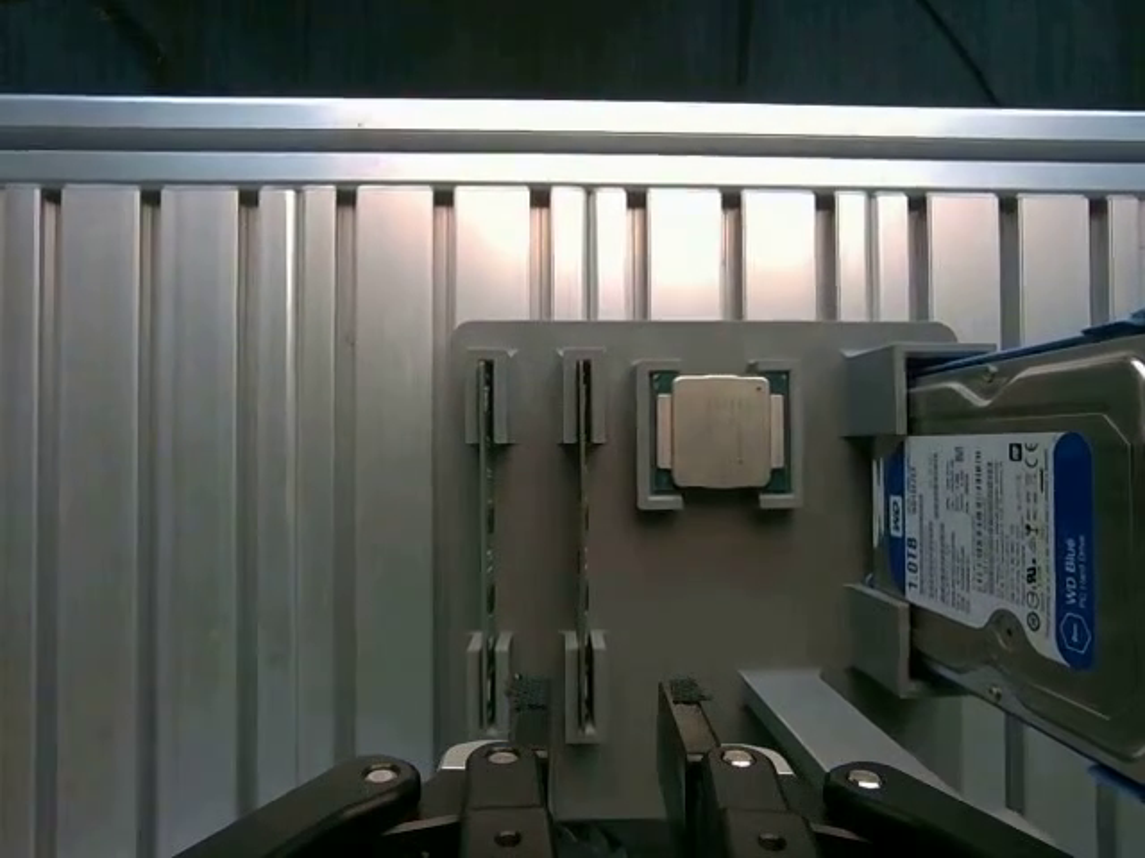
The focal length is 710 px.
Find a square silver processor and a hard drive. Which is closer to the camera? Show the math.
Square silver processor: pixel (721, 412), depth ≈ 27.0 cm
Hard drive: pixel (1011, 490), depth ≈ 19.6 cm
Compare the depths: 19.6 < 27.0
Closer: hard drive
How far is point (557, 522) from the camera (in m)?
0.280
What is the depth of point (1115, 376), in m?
0.162
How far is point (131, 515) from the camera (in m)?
0.282
